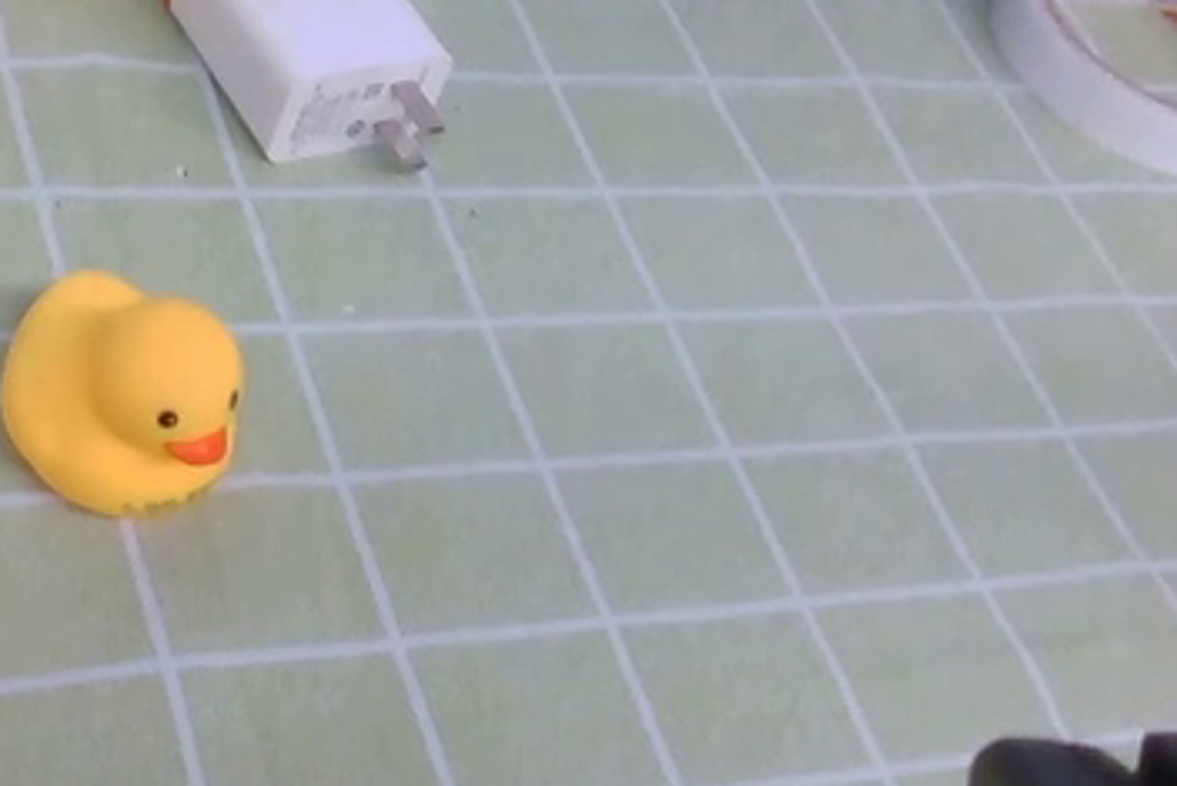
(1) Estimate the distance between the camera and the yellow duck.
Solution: 36.8 cm
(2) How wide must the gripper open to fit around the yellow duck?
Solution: 4.8 cm
